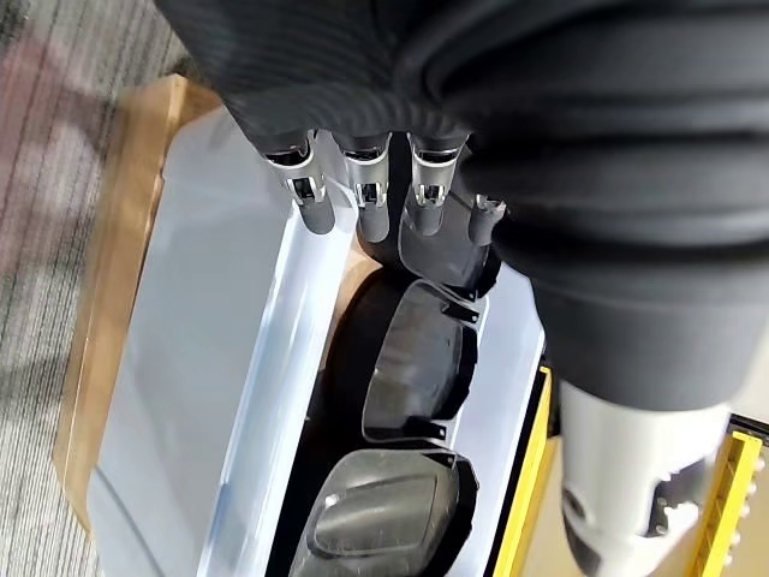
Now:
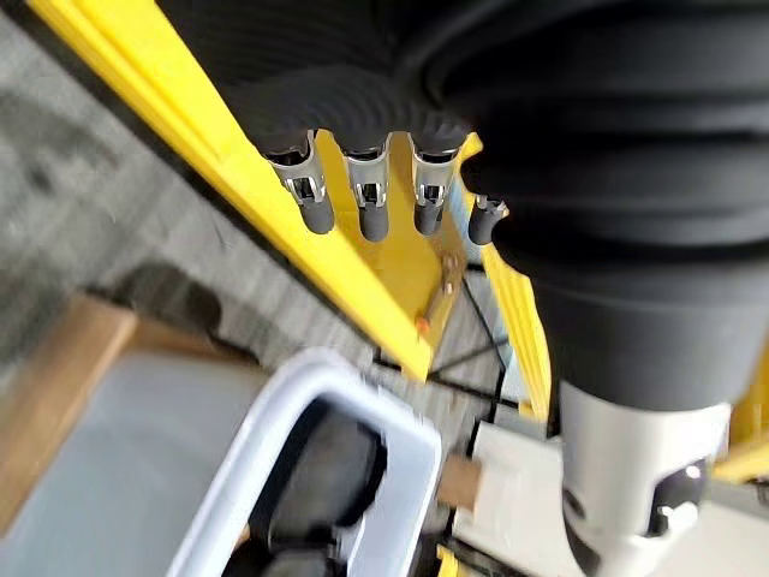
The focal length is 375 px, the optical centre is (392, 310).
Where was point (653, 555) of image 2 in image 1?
on the gripper
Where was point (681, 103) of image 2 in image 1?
on the gripper
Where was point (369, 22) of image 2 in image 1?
on the gripper
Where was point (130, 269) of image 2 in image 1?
[170, 65]
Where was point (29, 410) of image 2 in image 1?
[117, 220]
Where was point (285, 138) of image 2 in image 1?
on the gripper
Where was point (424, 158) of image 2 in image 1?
on the gripper
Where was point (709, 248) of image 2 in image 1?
on the gripper
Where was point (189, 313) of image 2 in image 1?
hidden
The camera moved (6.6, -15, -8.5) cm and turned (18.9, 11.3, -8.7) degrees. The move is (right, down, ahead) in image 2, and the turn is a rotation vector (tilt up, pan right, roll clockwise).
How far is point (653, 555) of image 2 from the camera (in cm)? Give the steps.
Same point in image 1: it moves with the camera, so can't triangulate
Estimated depth ≈ 7.0 cm
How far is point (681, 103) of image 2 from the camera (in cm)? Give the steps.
Same point in image 1: it moves with the camera, so can't triangulate
Estimated depth ≈ 4.1 cm
